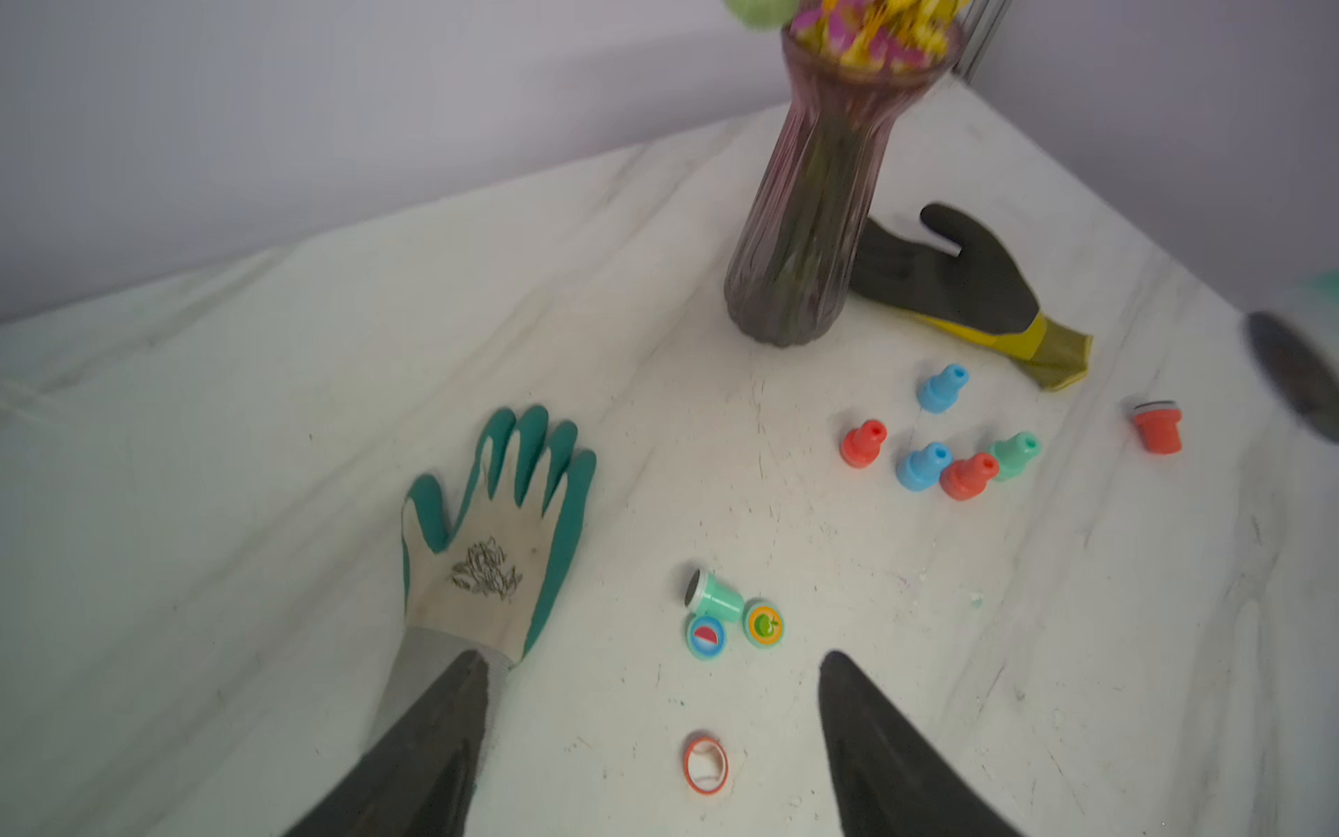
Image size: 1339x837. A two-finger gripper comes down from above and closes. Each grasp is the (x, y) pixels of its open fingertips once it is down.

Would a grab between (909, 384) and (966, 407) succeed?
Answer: Yes

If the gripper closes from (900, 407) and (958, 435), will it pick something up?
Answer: No

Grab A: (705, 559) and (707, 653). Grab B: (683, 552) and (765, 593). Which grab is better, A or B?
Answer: A

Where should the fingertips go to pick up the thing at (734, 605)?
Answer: [[667, 648], [744, 564]]

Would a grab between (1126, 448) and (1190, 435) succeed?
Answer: Yes

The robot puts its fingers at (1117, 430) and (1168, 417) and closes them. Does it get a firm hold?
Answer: Yes

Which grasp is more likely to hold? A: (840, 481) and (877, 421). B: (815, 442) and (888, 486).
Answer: A

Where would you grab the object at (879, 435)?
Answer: [[851, 418], [865, 483]]

